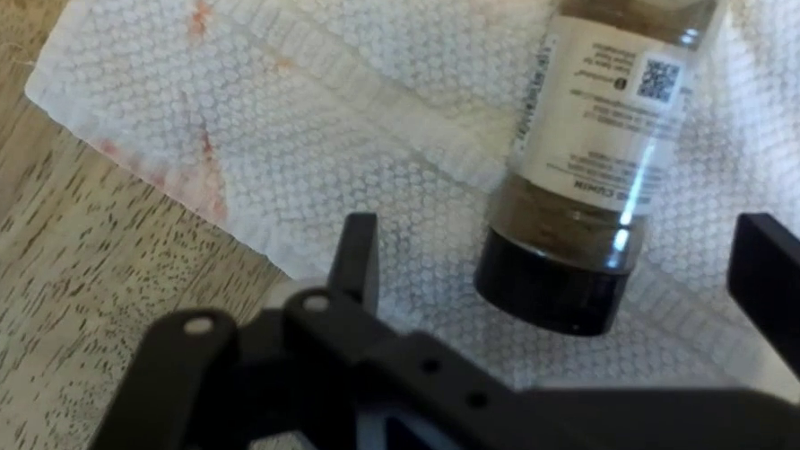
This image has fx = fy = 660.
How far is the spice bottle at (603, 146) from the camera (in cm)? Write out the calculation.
True size ~ 4.5 cm
Opposite edges: (522, 119), (666, 168)
Apparent size = sqrt((666 - 522)**2 + (168 - 119)**2) = 152 px
Distance from the camera = focal length * true size / apparent size = 660 * 4.5 / 152 = 19.5 cm
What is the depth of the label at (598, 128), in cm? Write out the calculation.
True size ~ 4.9 cm
Opposite edges: (578, 200), (627, 32)
Apparent size = sqrt((627 - 578)**2 + (200 - 32)**2) = 175 px
Distance from the camera = focal length * true size / apparent size = 660 * 4.9 / 175 = 18.5 cm
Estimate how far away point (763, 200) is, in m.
0.224
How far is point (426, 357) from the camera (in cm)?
9.3
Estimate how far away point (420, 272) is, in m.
0.229
